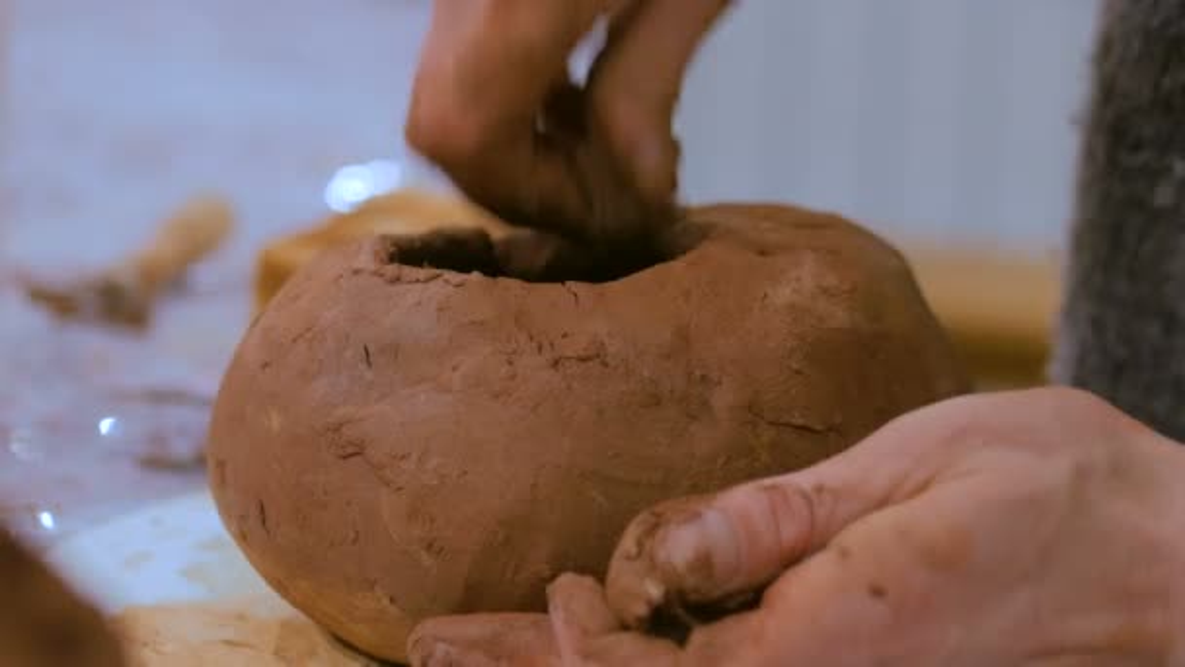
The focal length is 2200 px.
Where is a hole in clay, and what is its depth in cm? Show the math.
Location: (533, 256)
Edge pixels: (384, 252), (685, 252)
Size in the image = 685 - 384 = 301 px
Real size ≈ 8.6 cm
Depth = focal length × real size / size in the image = 2200 × 8.6 / 301 = 62.9 cm
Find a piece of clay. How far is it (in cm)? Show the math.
Location: (548, 404)
Edge pixels: (215, 492), (922, 305)
Size in the image = √((922 - 215)² + (492 - 305)²) = 731 px
Real size ≈ 18.1 cm
Depth = focal length × real size / size in the image = 2200 × 18.1 / 731 = 54.5 cm
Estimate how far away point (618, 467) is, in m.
0.527
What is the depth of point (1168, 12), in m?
0.665
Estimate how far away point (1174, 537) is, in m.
0.490
